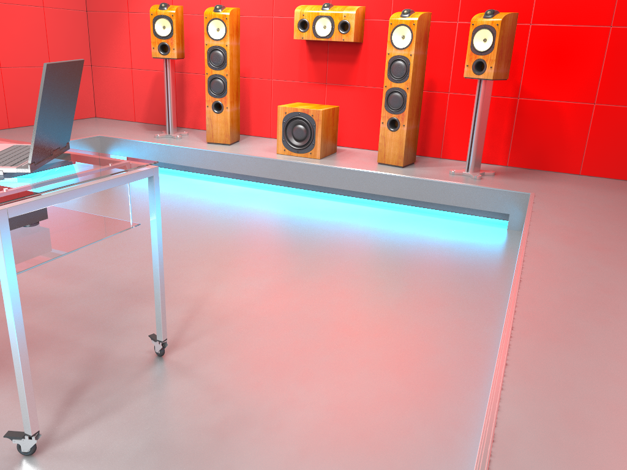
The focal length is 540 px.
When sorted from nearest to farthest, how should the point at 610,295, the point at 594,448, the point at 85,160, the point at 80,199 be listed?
1. the point at 594,448
2. the point at 85,160
3. the point at 610,295
4. the point at 80,199

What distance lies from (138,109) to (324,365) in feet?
13.7

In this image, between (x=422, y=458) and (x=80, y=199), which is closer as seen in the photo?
(x=422, y=458)

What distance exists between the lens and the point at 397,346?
203cm

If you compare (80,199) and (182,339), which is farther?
(80,199)

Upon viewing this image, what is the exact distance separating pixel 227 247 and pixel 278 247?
0.91 feet

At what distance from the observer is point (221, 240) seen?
3010 mm

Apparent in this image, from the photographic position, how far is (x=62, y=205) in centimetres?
349

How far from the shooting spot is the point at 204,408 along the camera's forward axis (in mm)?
1636

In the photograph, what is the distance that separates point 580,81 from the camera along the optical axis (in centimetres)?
374

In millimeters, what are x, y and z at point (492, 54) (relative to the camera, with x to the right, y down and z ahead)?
(1116, -1127, 3383)

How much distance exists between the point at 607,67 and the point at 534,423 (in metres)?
3.22

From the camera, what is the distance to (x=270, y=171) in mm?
3999

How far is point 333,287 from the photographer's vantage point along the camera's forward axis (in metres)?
2.50

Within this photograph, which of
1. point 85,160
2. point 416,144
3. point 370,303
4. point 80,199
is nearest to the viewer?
point 85,160

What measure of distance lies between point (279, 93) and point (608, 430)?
3912 millimetres

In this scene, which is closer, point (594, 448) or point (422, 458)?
point (594, 448)

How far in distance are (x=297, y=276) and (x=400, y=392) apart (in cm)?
96

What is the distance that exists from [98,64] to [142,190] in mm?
2114

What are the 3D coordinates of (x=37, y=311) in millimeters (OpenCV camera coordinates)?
(-1098, 303, 2157)

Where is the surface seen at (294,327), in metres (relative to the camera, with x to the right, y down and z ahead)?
(-0.07, 0.36, 2.13)

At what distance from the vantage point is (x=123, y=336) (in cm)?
201

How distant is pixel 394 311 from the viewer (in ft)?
7.53
